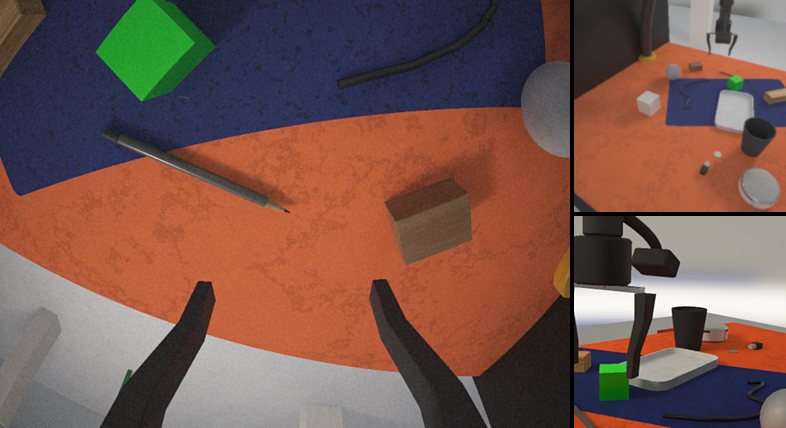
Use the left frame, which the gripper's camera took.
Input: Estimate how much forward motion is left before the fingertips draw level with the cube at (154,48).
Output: 4 cm
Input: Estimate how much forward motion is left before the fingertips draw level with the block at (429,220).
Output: 5 cm
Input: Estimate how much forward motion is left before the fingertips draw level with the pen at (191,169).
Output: 8 cm
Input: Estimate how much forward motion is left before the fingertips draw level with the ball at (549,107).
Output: 3 cm
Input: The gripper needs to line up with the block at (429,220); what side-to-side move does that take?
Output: right: 9 cm
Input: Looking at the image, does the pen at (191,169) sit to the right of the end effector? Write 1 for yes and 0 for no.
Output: 0
